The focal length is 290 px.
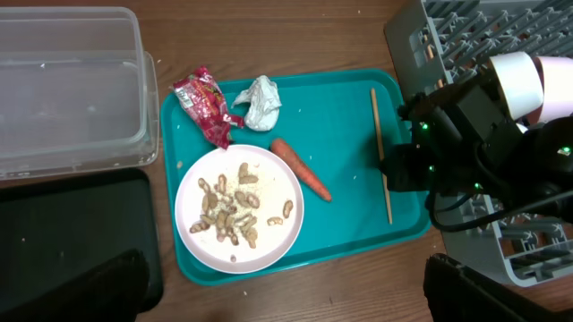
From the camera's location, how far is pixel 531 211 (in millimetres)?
252

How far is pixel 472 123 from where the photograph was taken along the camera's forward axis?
27.1 cm

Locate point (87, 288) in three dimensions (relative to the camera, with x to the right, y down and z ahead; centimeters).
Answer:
(-4.7, 3.0, 6.8)

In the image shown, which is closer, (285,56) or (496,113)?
(496,113)

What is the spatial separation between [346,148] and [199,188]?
247mm

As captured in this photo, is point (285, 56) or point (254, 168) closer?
point (254, 168)

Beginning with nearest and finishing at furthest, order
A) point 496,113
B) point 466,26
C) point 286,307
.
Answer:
1. point 496,113
2. point 286,307
3. point 466,26

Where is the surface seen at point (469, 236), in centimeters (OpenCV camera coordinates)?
(28.0, 11.5, 44.5)

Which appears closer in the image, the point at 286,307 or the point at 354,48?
the point at 286,307

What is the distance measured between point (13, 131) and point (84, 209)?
0.154 m

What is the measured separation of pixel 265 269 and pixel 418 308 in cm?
25.8

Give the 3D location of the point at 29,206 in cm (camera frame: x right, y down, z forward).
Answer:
(-35.3, 6.1, 39.4)

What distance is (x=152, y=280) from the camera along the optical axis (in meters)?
0.404

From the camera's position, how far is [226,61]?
0.496m

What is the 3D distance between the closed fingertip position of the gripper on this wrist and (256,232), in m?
0.349

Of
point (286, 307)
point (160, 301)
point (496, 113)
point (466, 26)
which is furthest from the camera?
point (466, 26)

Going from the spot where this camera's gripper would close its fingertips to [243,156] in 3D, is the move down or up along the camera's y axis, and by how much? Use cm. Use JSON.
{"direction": "up", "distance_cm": 4.3}

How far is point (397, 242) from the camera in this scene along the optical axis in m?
0.478

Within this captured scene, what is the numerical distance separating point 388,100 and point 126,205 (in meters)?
0.466

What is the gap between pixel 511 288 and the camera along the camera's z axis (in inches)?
19.45

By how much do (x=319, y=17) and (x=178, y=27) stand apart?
256mm

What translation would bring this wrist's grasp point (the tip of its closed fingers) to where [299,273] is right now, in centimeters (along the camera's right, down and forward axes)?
(1.8, 13.6, 34.7)

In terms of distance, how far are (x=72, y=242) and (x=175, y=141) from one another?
0.638 feet

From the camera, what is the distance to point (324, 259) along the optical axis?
0.440 m

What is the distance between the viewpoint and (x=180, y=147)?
1.467 feet

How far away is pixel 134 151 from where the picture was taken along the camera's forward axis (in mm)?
386

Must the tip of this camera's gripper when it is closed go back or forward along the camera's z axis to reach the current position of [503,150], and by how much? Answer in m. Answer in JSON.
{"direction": "forward", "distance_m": 0.181}
